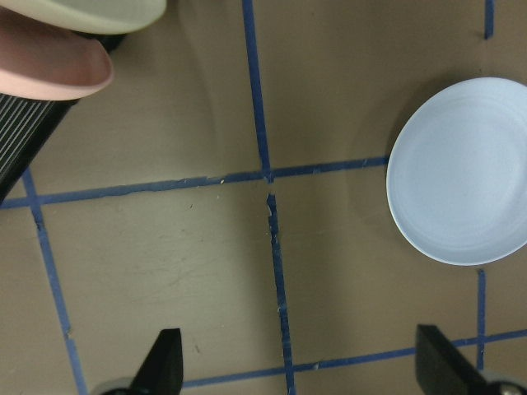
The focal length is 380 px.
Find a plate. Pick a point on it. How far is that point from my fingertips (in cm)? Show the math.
Where the fingertips would meet: at (295, 335), depth ≈ 16.0 cm
Plate: at (456, 177), depth ≈ 42.1 cm
Ahead = object depth − fingertip depth = 42.1 − 16.0 = 26.1 cm
Right of the fingertips ≈ 19.8 cm
Down from the fingertips ≈ -8.1 cm
Distance = √(ahead² + right² + down²) = √(26.1² + 19.8² + (-8.1)²) = 33.7 cm
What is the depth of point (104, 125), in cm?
38.1
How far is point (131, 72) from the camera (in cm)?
37.2
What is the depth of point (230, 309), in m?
0.437
